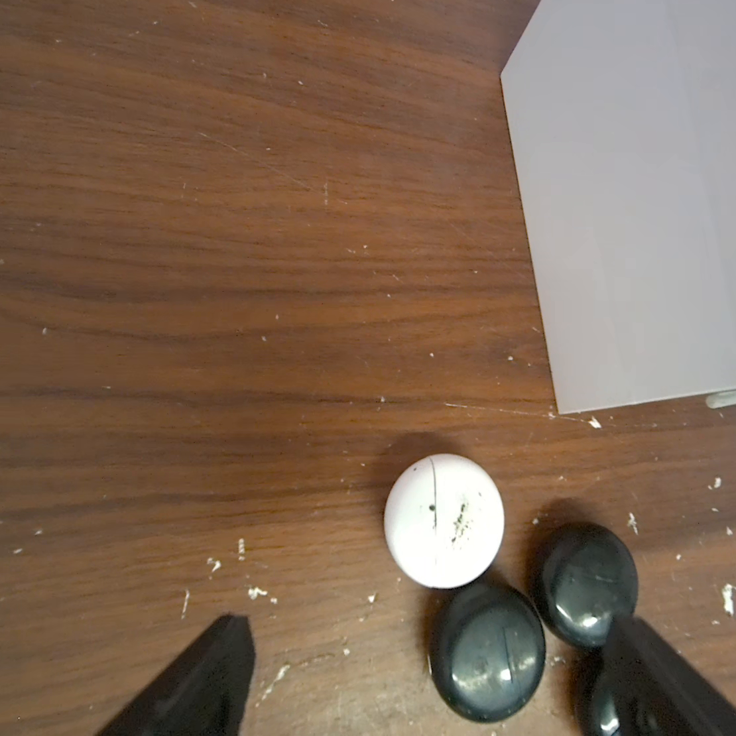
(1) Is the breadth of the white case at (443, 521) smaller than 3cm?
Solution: No.
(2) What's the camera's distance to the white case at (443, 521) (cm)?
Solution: ~17.3cm.
